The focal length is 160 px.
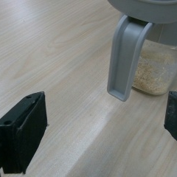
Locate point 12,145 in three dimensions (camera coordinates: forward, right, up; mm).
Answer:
(64, -30, -23)

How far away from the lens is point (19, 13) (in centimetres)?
34.0

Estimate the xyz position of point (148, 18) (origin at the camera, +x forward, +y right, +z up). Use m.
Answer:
(0.105, 0.040, 0.047)

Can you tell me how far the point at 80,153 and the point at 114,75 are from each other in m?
0.075

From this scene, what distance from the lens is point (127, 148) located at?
14.3 cm

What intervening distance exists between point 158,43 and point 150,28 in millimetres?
23

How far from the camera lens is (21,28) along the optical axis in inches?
11.73

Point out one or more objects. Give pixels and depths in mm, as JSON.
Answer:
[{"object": "jar", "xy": [158, 66], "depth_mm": 149}]

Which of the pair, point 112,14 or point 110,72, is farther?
point 112,14

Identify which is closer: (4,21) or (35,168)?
(35,168)

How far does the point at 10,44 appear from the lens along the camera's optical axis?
0.860 ft

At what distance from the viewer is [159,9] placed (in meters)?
0.097

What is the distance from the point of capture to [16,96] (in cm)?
18.9

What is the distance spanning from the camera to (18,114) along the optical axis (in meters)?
0.070

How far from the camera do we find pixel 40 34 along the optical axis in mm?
281

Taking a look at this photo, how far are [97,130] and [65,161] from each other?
4.1cm

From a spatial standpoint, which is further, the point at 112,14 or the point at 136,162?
the point at 112,14

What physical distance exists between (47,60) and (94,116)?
0.114 m
